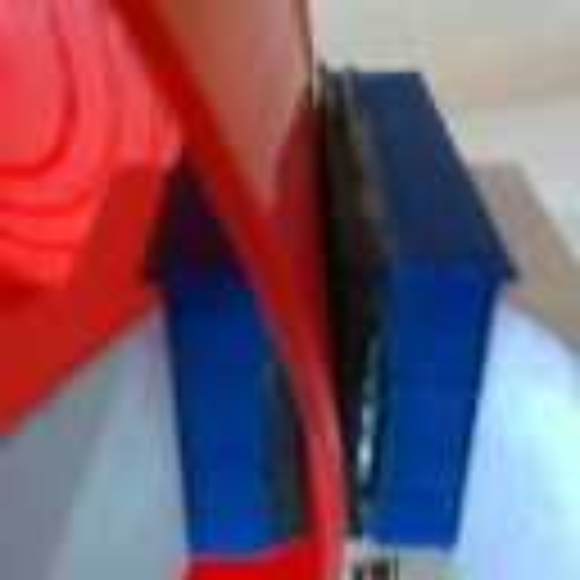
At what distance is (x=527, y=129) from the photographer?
0.339m

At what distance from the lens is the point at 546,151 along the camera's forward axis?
35.0 centimetres

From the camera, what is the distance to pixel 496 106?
0.328 metres

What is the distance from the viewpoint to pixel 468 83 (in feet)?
1.043

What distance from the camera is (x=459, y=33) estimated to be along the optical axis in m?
0.300

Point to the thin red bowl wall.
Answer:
[269,251]

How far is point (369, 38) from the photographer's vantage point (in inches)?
11.67
